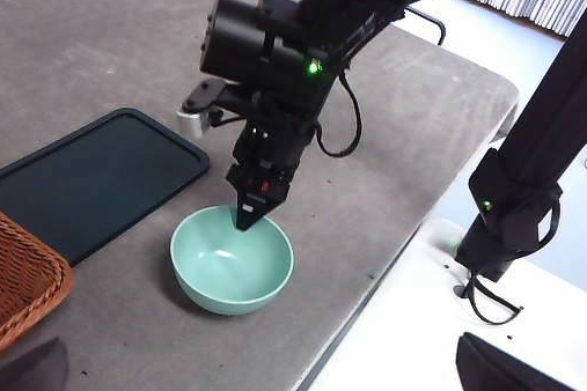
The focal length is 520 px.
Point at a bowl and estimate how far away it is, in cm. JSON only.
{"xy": [230, 270], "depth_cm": 56.6}
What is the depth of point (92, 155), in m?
0.664
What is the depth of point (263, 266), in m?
0.555
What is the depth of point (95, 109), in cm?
73.3
